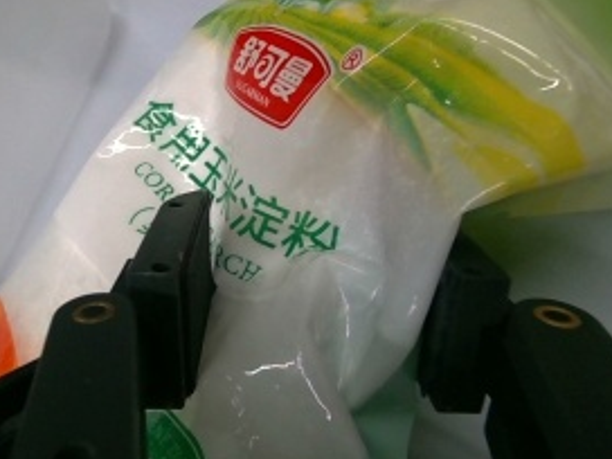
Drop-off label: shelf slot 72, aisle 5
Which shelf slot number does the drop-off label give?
Slot 72

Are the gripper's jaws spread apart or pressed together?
The jaws are spread apart.

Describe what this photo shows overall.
A shiny plastic bag with green Chinese lettering and a red brand logo fills most of the view. Two black gripper fingers reach in from the lower left and right, one on each side of the bag. The background is pale and plain, with a bit of orange at the left edge.

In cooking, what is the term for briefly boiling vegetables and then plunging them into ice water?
Blanching

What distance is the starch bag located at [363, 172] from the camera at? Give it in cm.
8.7 cm

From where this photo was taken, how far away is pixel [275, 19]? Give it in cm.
9.9 cm

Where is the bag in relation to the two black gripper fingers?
Between them

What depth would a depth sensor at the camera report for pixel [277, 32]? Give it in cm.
9.7 cm

